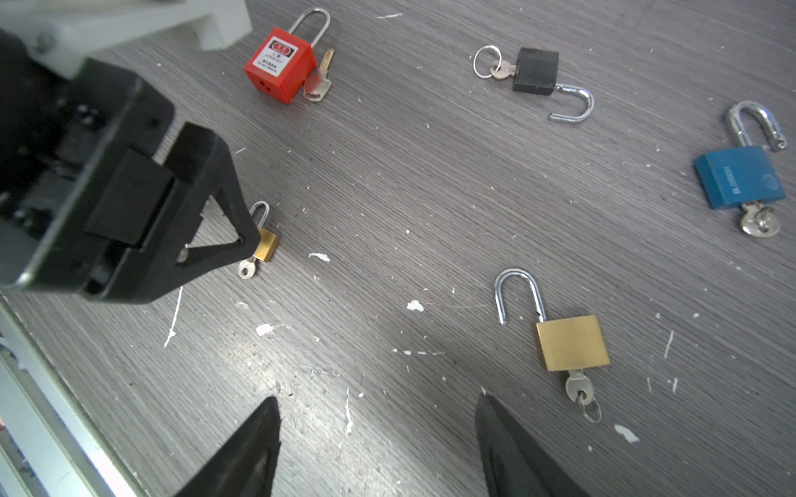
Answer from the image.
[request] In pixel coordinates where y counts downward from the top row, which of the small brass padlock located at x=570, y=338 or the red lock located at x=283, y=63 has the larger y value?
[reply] the small brass padlock
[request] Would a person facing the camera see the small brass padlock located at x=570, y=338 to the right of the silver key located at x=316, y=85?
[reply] no
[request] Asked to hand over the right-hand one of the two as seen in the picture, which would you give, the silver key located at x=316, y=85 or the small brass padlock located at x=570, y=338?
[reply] the small brass padlock
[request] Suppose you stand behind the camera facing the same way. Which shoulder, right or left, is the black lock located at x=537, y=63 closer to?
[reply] right
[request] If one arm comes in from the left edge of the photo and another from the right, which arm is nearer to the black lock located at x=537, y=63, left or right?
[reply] right
